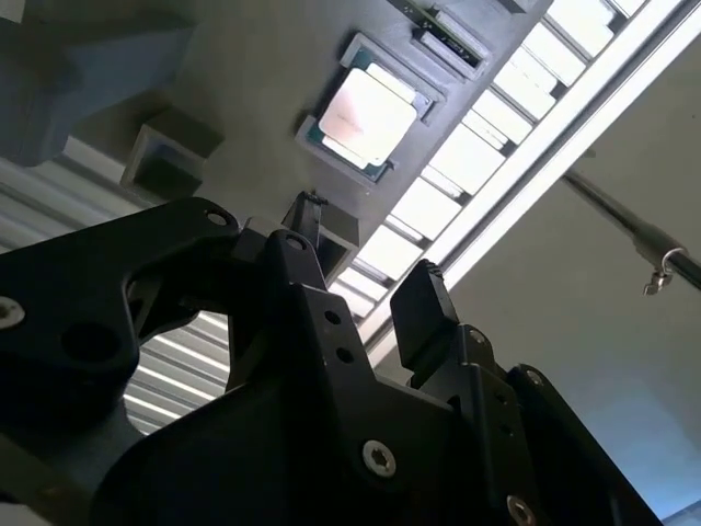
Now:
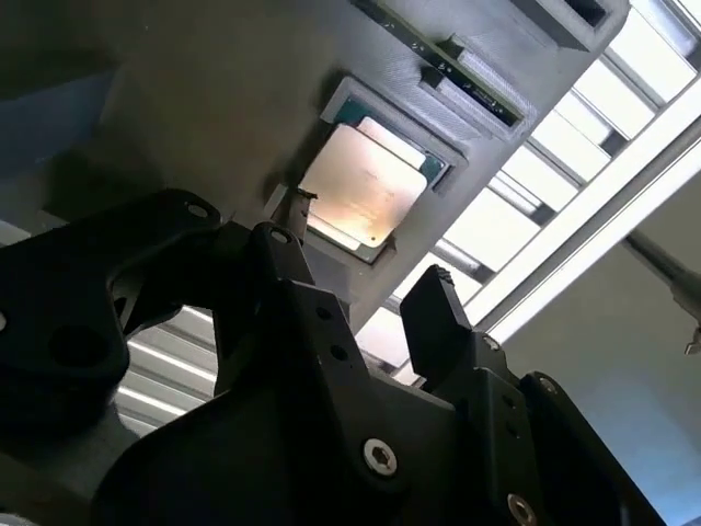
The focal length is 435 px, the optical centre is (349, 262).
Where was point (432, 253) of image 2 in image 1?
[421, 178]
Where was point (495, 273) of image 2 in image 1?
[472, 196]
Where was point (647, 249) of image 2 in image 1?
[616, 211]
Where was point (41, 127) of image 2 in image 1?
[154, 59]
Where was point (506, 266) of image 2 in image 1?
[480, 191]
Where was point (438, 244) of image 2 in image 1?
[426, 170]
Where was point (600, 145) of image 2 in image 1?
[550, 93]
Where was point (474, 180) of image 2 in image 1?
[452, 115]
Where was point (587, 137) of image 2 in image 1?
[537, 84]
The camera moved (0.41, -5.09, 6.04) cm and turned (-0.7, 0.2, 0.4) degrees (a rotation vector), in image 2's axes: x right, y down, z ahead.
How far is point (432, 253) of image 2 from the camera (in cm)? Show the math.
Same point in image 1: (421, 178)
Lens distortion: small
Corrected for the turn = (421, 178) rotated by (0.7, -0.2, -0.4) degrees = (419, 172)
Disparity in y = 172 − 253 = -81 px
Pixels from centre = 172 − 262 = -90 px
Depth = (focal length × move down − pixels from centre × move ahead) / disparity = (435 × (-5.09) − (-90) × 6.04) / (-81) = (-2214.15 − (-543.6)) / (-81) = -1670.55 / (-81) = 20.6 cm
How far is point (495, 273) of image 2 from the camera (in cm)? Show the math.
Same point in image 1: (472, 196)
Lens distortion: small
Corrected for the turn = (472, 196) rotated by (0.7, -0.2, -0.4) degrees = (470, 190)
Disparity in y = 190 − 273 = -83 px
Pixels from centre = 190 − 262 = -72 px
Depth = (focal length × move down − pixels from centre × move ahead) / disparity = (435 × (-5.09) − (-72) × 6.04) / (-83) = (-2214.15 − (-434.88)) / (-83) = -1779.27 / (-83) = 21.4 cm
